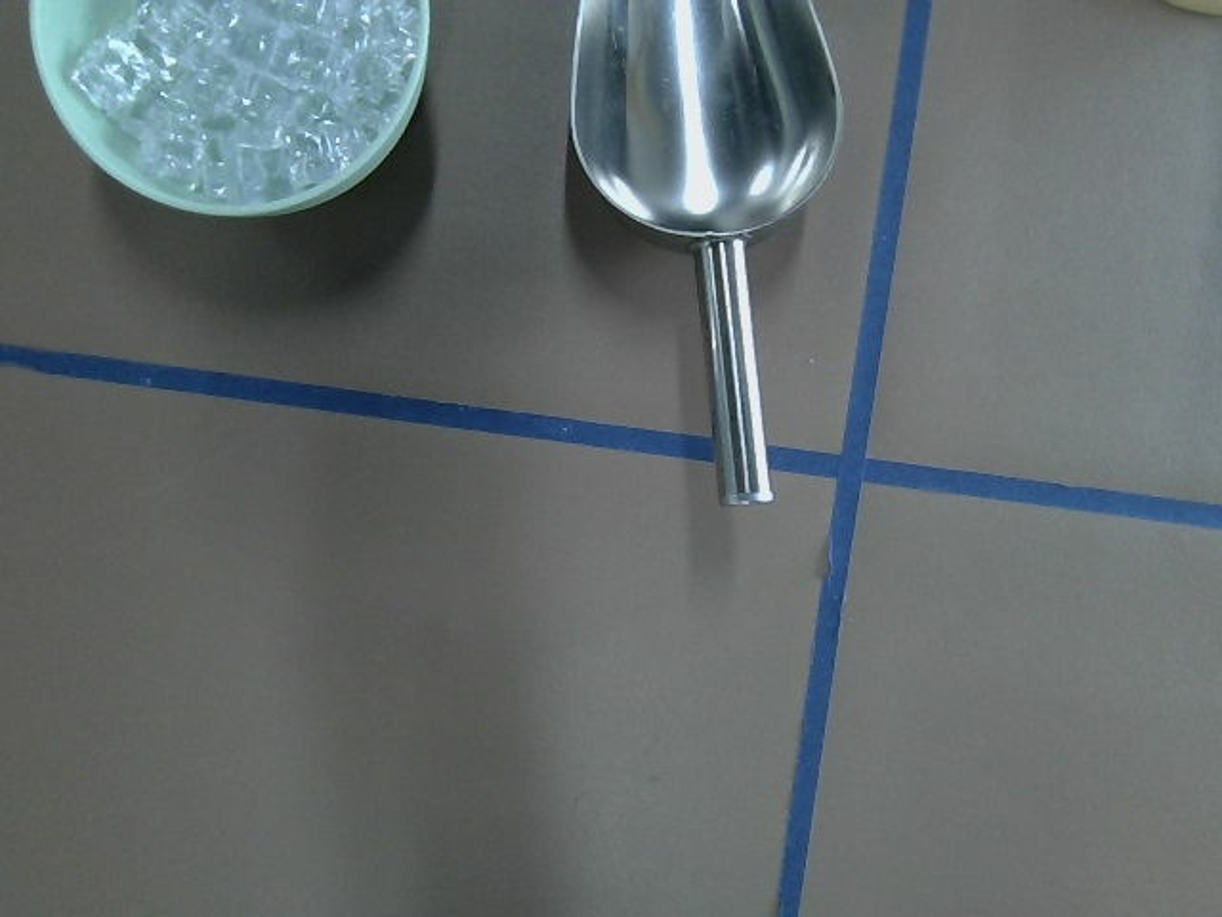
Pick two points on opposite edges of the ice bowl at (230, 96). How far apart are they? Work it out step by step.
True span ≈ 12.3 cm
Opposite edges: (52, 108), (415, 108)
Apparent span = 415 - 52 = 363 px
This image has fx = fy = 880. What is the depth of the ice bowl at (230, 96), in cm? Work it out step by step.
Depth = focal length × true span / apparent span = 880 × 12.3 / 363 = 29.8 cm
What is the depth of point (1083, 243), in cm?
36.2
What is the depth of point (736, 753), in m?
0.366
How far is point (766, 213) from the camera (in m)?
0.324
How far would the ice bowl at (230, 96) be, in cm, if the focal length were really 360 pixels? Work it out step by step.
Depth = focal length × true span / apparent span = 360 × 12.3 / 363 = 12.2 cm
